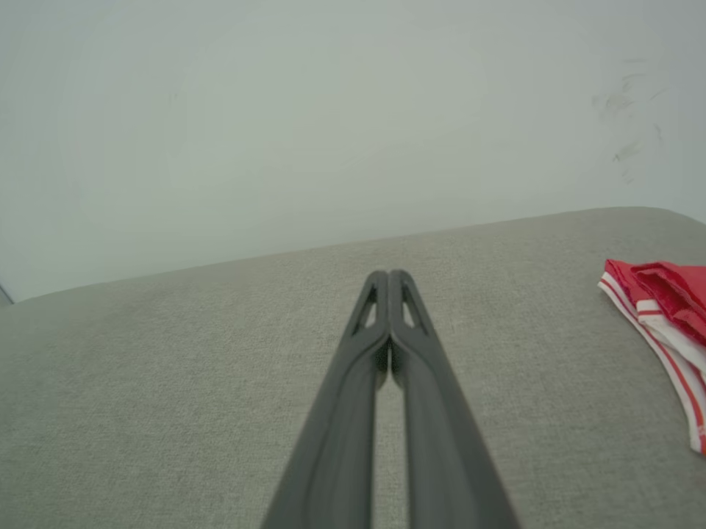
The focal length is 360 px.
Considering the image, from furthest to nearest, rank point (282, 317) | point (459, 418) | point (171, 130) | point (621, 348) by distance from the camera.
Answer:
1. point (171, 130)
2. point (282, 317)
3. point (621, 348)
4. point (459, 418)

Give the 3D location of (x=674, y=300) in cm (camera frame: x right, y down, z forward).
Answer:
(22.4, 2.5, 22.8)

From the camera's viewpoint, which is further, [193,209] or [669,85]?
[193,209]

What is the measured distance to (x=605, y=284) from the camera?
11.11 inches

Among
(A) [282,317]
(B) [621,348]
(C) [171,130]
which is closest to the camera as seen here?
(B) [621,348]

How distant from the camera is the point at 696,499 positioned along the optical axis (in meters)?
0.159

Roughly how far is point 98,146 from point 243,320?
0.574 meters

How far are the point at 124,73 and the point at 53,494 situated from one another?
649mm

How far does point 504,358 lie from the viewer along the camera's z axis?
0.257 m

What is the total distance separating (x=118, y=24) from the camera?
0.600 meters

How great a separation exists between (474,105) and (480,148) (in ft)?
0.230

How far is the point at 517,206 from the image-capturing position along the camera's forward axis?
63.4 cm

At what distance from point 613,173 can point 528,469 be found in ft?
1.938

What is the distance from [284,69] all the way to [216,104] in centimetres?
13.9

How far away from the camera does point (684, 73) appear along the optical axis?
49.2cm

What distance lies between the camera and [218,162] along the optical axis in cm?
68.4

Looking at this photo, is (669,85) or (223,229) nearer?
(669,85)

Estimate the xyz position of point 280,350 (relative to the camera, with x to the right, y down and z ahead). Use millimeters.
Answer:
(-63, 75, 321)

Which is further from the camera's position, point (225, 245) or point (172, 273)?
point (225, 245)

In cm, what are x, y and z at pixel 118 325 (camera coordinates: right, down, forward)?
(-27.0, 7.1, 43.5)

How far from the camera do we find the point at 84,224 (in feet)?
2.636

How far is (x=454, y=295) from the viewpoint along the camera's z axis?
334 mm

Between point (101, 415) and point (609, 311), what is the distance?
1.384 feet
